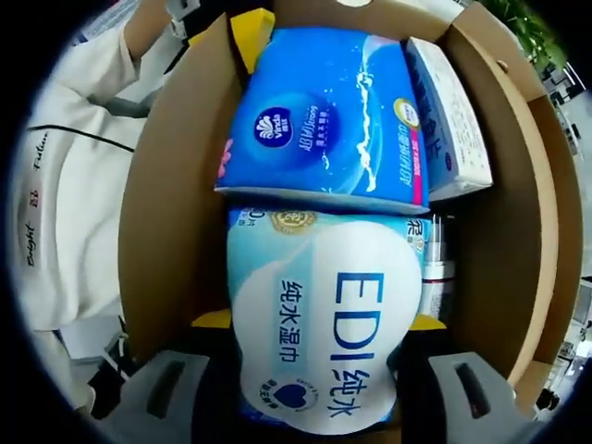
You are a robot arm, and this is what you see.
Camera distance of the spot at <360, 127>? 7.2 cm
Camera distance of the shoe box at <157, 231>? 5.5 cm
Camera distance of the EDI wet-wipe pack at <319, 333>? 6.3 cm
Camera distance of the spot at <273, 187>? 7.1 cm
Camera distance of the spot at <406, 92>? 7.7 cm
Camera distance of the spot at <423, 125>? 8.7 cm
